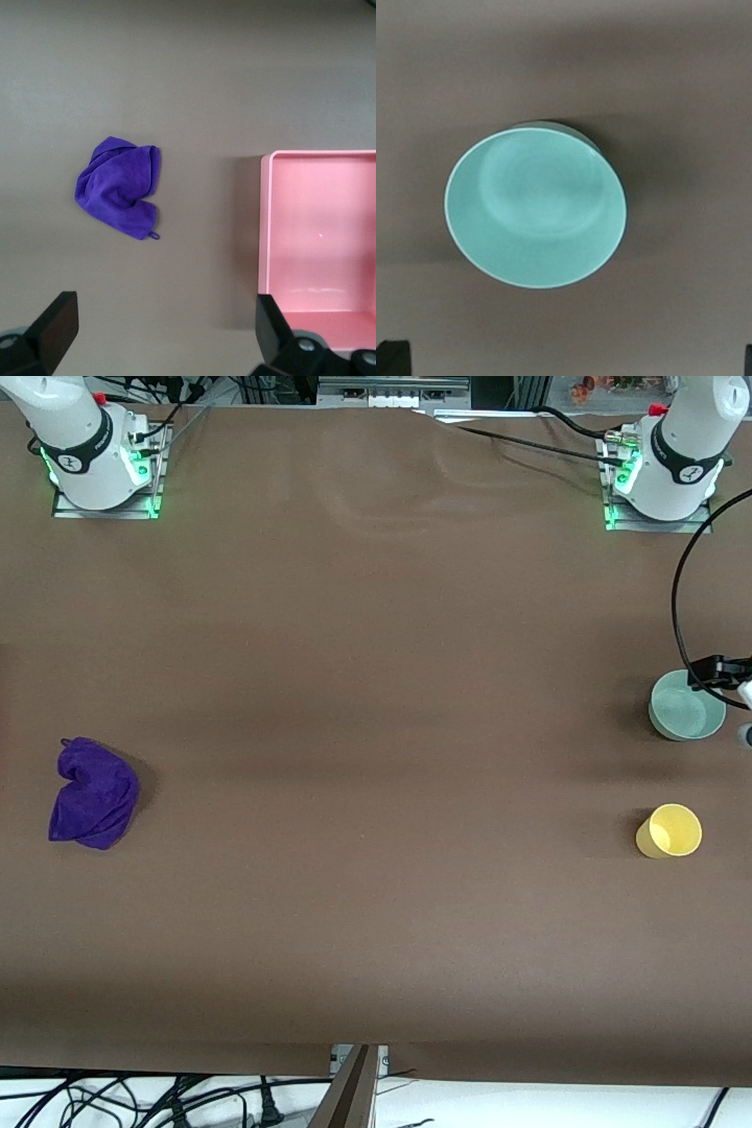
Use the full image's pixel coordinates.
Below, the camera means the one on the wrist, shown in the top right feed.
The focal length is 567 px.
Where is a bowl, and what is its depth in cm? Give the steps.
Location: (535, 204)
Edges: (507, 130), (564, 287)
Span in pixels = sqrt((564 - 507)**2 + (287 - 130)**2) = 167 px
Actual span ~ 11.8 cm
Depth = focal length * actual span / span in pixels = 567 * 11.8 / 167 = 40.1 cm
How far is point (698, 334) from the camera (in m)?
0.469
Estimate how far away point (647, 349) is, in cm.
47.5
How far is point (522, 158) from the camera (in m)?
0.411
